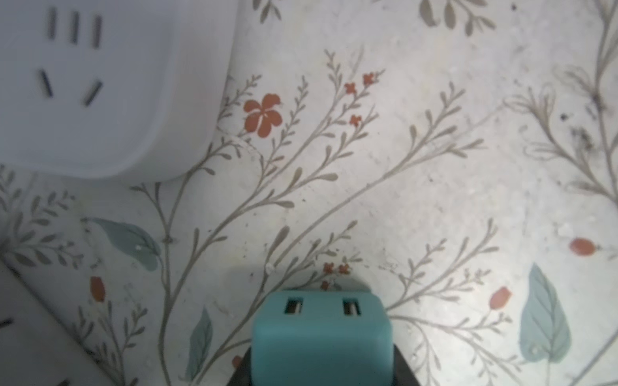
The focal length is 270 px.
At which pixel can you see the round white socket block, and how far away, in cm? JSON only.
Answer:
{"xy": [63, 75], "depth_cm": 7.4}

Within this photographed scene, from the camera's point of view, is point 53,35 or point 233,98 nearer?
point 53,35

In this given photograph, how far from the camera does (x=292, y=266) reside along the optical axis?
98 mm

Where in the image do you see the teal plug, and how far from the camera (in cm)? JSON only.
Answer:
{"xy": [321, 362], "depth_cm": 7.0}

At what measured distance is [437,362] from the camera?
0.301 ft

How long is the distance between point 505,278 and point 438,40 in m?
0.079

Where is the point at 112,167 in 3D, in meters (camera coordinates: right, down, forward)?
(-0.053, -0.006, 0.075)

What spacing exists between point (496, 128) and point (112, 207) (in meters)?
0.142

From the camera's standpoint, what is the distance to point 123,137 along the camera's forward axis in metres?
0.073

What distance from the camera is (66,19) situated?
0.073 metres

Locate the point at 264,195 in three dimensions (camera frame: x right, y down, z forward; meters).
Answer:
(-0.016, 0.001, 0.099)

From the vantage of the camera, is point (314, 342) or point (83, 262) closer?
point (314, 342)

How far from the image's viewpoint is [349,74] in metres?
0.093

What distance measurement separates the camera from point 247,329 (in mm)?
101

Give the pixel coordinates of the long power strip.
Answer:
[2, 342]

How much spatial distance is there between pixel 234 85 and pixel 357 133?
0.047m

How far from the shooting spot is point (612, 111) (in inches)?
3.25

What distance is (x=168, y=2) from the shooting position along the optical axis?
0.071m

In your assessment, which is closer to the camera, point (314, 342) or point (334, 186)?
point (314, 342)

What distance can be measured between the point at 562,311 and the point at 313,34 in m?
0.124
